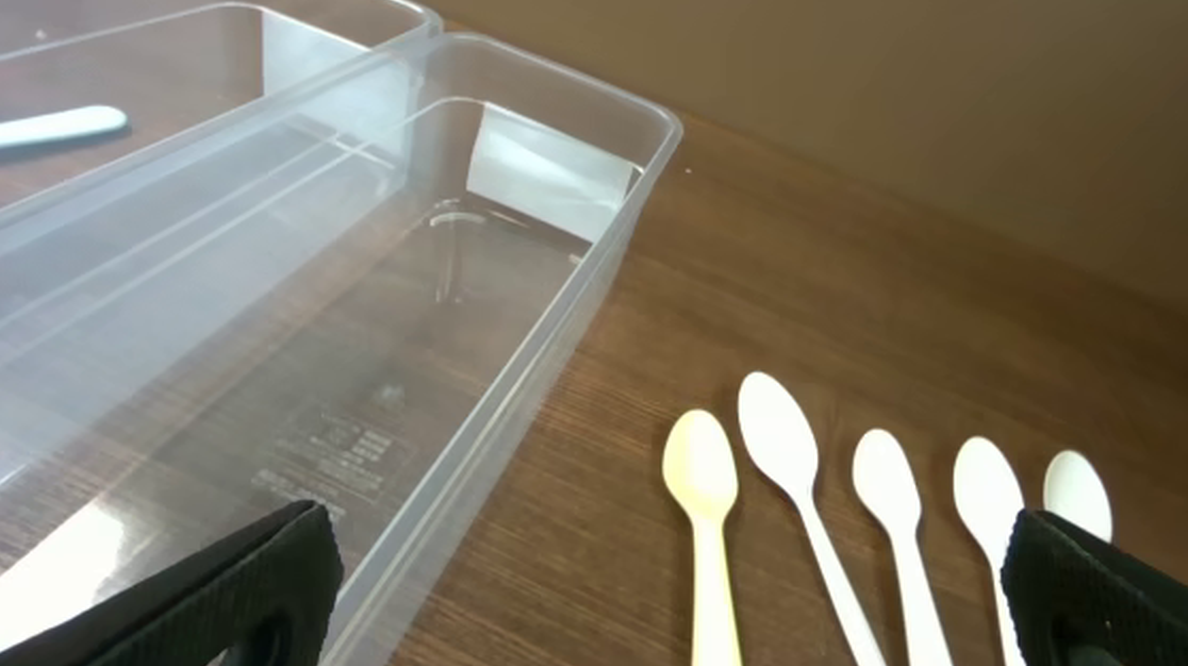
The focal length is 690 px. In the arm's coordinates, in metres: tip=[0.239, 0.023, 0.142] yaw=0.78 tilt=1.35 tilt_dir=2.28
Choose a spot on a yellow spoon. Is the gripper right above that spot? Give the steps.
Yellow spoon: at (699, 456)
Going straight down, the gripper lands: below the picture
Gap right in the picture ≈ 0.059 m
Gap up in the picture ≈ 0.140 m
Picture right, in the arm's axes = (cos(yaw), sin(yaw)) = (cos(0.78), sin(0.78)) = (0.711, 0.703)
Picture up, in the arm's axes = (-sin(yaw), cos(yaw)) = (-0.703, 0.711)
Move = gap right × picture right + gap up × picture up = 0.059 × (0.711, 0.703) + 0.140 × (-0.703, 0.711) = (-0.056, 0.141) m
Target = tip + move = (0.239, 0.023) + (-0.056, 0.141) = (0.183, 0.164) m
Length of the move = √((-0.056)² + 0.141²) = 0.152 m
Lined up (within 0.02 m)? 0.152 ≥ 0.02, so no
